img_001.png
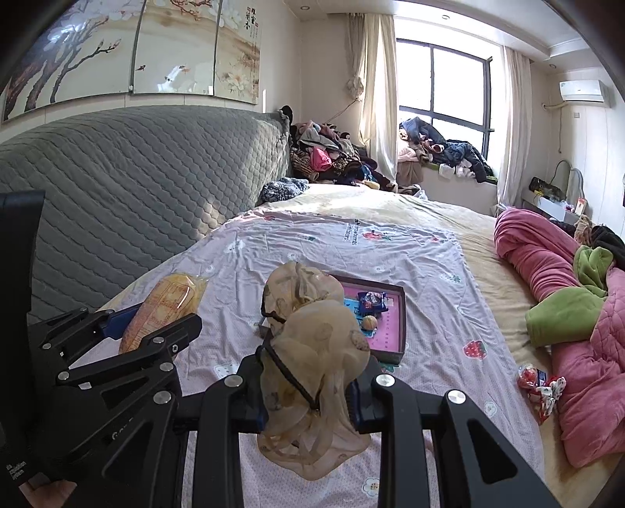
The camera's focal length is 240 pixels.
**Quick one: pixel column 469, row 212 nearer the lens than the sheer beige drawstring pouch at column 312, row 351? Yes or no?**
no

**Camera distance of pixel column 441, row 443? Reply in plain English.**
Estimated at 56 mm.

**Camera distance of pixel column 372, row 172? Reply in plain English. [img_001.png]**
The camera is 2166 mm from pixel column 372, row 172.

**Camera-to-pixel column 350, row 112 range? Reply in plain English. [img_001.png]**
Depth: 2235 mm.

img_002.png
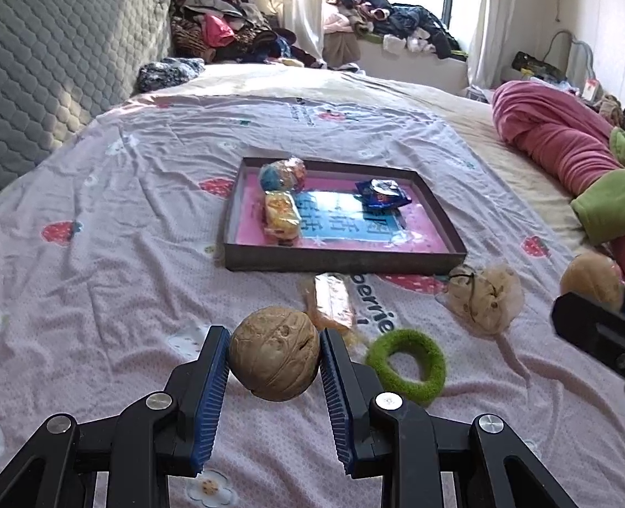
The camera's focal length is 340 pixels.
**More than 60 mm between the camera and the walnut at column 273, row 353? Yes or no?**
yes

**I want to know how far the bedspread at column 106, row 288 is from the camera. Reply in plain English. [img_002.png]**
It's about 313 mm away.

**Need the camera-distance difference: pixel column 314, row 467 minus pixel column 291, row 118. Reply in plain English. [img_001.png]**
Around -1780 mm, I think.

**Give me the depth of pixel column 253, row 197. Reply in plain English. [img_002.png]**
Roughly 494 mm from the viewpoint.

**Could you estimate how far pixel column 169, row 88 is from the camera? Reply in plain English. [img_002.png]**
1079 mm from the camera.

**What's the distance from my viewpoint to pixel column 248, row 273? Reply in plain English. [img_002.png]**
The camera is 378 mm from pixel column 248, row 273.

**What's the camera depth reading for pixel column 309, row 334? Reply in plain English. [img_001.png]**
94 mm from the camera.

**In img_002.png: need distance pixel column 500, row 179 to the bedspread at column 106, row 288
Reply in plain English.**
Roughly 754 mm in a straight line.

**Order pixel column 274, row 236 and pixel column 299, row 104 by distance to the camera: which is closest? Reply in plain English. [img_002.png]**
Pixel column 274, row 236, it seems.

